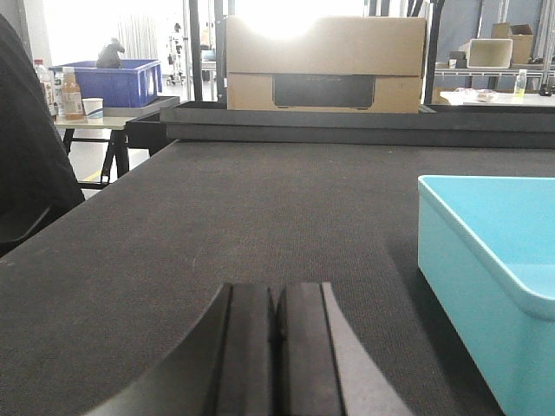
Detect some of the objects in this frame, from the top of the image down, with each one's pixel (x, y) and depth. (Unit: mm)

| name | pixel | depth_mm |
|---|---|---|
| large cardboard box | [340, 63] | 975 |
| plastic bottle | [58, 79] | 1435 |
| blue plastic crate | [138, 83] | 1536 |
| plastic bottle | [71, 94] | 1434 |
| paper cup | [93, 107] | 1403 |
| black office chair | [38, 182] | 961 |
| light blue plastic bin | [506, 368] | 273 |

